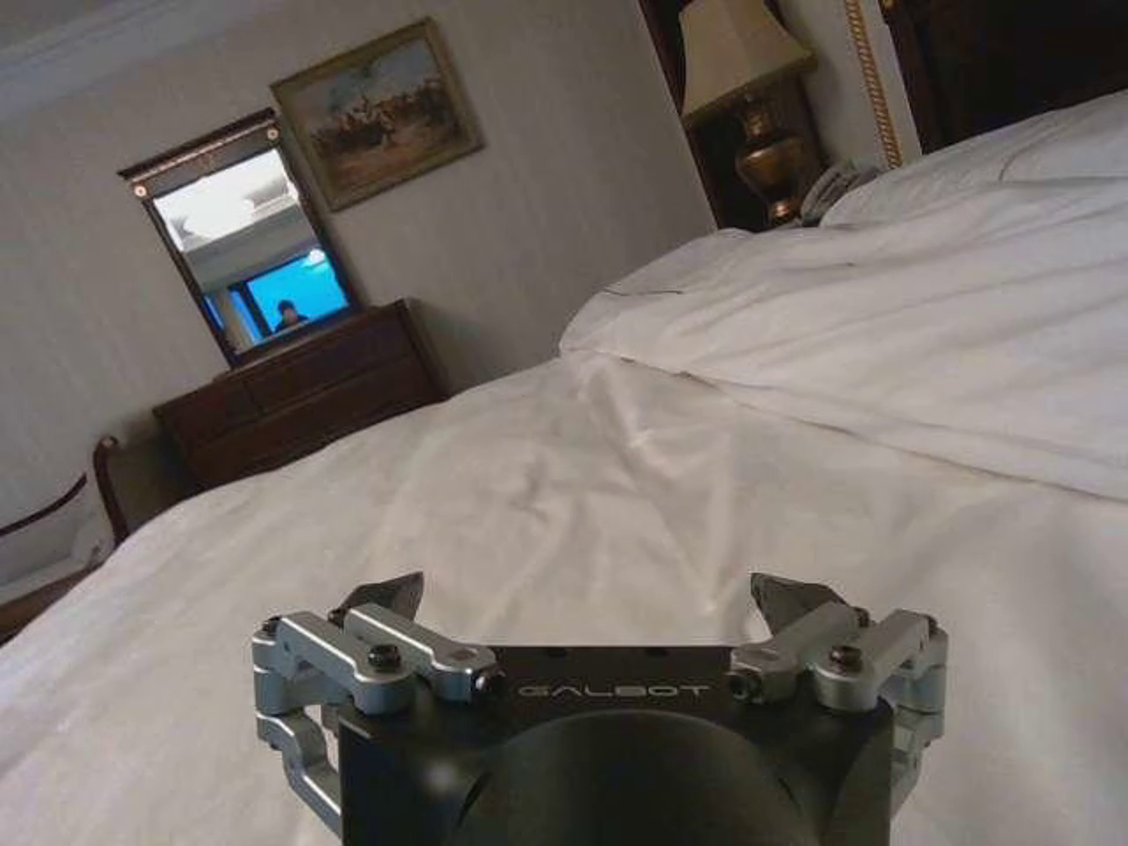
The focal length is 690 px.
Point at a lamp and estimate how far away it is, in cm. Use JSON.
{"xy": [742, 51], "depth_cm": 195.6}
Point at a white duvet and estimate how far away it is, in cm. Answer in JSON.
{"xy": [875, 409], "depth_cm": 46.4}
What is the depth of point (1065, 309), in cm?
36.0
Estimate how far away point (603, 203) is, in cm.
334.6
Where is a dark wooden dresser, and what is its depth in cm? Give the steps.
Pixel: (362, 371)
Endpoints: (177, 447), (420, 347)
Apparent size = √((420 − 177)² + (447 − 347)²) = 263 px
Real size ≈ 110.4 cm
Distance from the camera = focal length × real size / apparent size = 690 × 110.4 / 263 = 289.6 cm
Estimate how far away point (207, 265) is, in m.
3.16
